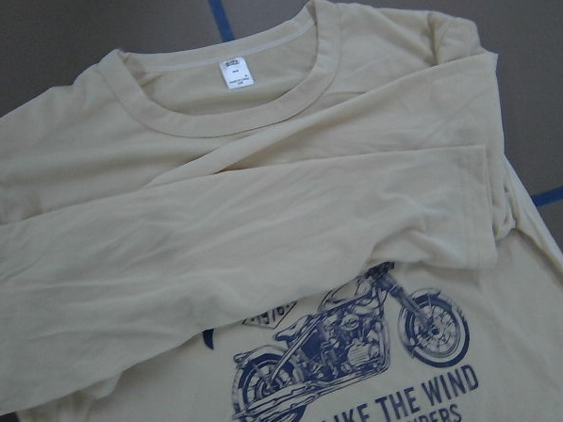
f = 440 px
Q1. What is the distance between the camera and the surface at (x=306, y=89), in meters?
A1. 0.346 meters

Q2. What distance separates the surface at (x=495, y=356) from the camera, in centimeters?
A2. 31.4 centimeters

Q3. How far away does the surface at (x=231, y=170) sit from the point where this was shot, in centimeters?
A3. 32.3 centimeters

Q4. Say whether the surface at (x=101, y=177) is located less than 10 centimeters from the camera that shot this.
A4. no

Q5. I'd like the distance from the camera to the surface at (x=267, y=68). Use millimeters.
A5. 346 millimeters

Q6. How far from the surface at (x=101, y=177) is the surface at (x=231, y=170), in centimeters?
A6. 9.1 centimeters

